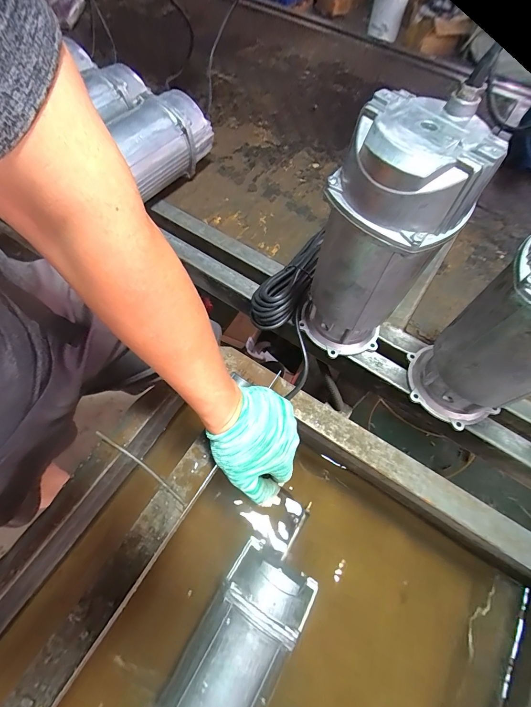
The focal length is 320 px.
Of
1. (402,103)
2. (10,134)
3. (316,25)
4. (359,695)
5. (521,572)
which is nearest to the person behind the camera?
(10,134)

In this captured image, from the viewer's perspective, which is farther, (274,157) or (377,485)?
(274,157)

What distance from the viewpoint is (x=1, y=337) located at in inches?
13.22

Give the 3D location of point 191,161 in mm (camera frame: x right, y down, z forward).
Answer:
(-149, -390, 646)

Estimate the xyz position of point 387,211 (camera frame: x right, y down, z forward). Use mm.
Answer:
(108, -125, 281)

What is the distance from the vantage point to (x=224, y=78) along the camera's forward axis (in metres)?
0.95

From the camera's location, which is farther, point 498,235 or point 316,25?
point 316,25

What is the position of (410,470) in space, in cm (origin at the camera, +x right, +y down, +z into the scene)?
(19.5, 15.7, 42.7)

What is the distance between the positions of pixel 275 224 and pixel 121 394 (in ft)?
3.30

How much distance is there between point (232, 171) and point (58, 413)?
0.61 m

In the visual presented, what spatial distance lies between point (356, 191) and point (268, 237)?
13.53 inches

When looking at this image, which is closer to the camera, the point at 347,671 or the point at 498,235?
the point at 347,671

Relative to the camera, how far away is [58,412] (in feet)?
1.60

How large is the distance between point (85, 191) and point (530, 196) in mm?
943

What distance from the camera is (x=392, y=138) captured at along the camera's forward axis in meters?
0.26

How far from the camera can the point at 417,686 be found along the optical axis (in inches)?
17.71

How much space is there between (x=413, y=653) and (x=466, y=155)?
2.100 feet

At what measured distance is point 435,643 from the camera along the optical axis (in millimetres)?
471

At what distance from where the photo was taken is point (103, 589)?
14.01 inches

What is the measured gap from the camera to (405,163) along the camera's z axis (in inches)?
9.78

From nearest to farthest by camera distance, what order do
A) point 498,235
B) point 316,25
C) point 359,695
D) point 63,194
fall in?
point 63,194 < point 359,695 < point 498,235 < point 316,25

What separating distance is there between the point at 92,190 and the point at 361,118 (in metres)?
0.24

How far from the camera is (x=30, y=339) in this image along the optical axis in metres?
0.40
